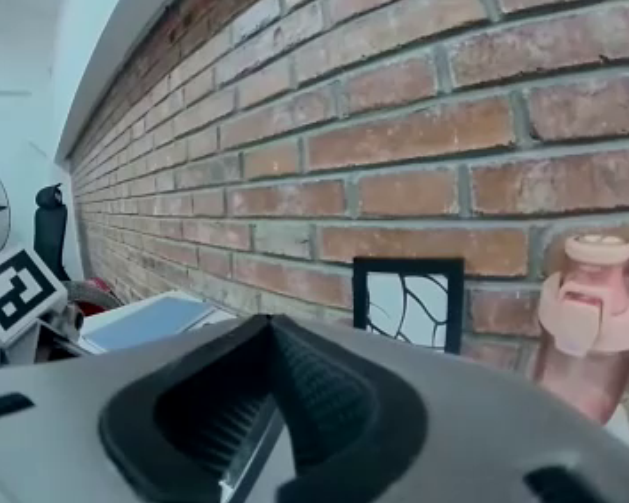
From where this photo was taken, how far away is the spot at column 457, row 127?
222 mm
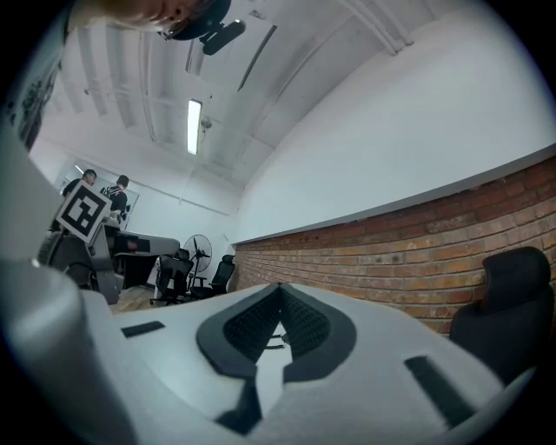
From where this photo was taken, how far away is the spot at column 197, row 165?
3104 mm
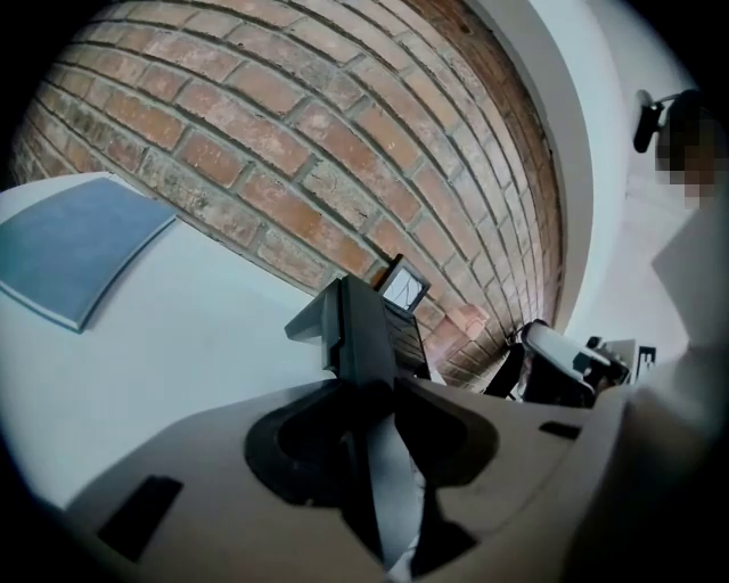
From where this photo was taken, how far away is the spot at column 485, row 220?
312 mm
